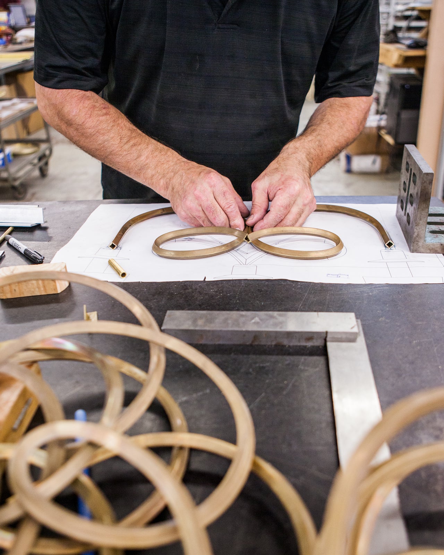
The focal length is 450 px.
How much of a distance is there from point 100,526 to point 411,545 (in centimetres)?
24

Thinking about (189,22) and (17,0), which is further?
(17,0)

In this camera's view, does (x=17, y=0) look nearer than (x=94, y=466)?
No

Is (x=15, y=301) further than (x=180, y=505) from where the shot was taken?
Yes

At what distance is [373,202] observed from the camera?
40.9 inches

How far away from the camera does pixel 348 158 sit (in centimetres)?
321

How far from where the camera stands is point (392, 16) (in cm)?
340

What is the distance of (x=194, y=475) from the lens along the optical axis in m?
0.42

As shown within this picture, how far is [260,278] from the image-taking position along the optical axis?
29.3 inches

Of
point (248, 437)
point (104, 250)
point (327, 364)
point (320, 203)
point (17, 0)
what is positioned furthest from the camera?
point (17, 0)

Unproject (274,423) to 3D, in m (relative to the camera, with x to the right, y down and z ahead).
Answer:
(0.05, 0.15, 0.47)

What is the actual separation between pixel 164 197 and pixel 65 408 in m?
0.59

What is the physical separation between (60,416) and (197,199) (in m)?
0.57

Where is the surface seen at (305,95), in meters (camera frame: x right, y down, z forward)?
(0.23, -0.49, 1.22)

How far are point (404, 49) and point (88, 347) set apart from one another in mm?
2822

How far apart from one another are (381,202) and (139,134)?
22.4 inches

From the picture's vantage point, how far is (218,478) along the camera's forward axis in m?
0.41

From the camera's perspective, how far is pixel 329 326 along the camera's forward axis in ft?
1.85

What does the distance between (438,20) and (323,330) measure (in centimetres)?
243

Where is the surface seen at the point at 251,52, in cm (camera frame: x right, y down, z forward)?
(7, -51, 101)

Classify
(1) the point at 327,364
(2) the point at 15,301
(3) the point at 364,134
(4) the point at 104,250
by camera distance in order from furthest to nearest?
(3) the point at 364,134, (4) the point at 104,250, (2) the point at 15,301, (1) the point at 327,364

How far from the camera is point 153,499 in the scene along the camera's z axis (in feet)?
1.20

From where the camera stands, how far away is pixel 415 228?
0.79 metres
